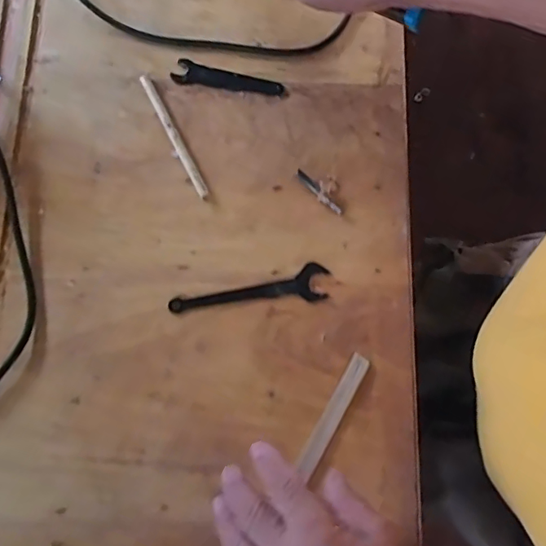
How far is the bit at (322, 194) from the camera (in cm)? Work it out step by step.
Edges: (298, 169), (341, 215)
True size across the view ≈ 6.2 cm
Size in pixels = √((341 − 298)² + (215 − 169)²) = 63 px
Focal length ≈ 520 px
Depth = focal length × true size ÷ size in pixels = 520 × 6.2 ÷ 63 = 51.2 cm
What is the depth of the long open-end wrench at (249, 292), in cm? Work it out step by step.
Edges: (167, 308), (327, 293)
True size across the view ≈ 15.1 cm
Size in pixels = √((327 − 167)² + (308 − 293)²) = 161 px
Depth = focal length × true size ÷ size in pixels = 520 × 15.1 ÷ 161 = 48.8 cm
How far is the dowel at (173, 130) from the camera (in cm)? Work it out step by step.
Edges: (141, 75), (207, 199)
True size across the view ≈ 14.0 cm
Size in pixels = √((207 − 141)² + (199 − 75)²) = 140 px
Depth = focal length × true size ÷ size in pixels = 520 × 14.0 ÷ 140 = 52.0 cm
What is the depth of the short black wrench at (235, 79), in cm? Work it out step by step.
Edges: (171, 72), (285, 87)
True size across the view ≈ 11.8 cm
Size in pixels = √((285 − 171)² + (87 − 72)²) = 115 px
Depth = focal length × true size ÷ size in pixels = 520 × 11.8 ÷ 115 = 53.4 cm
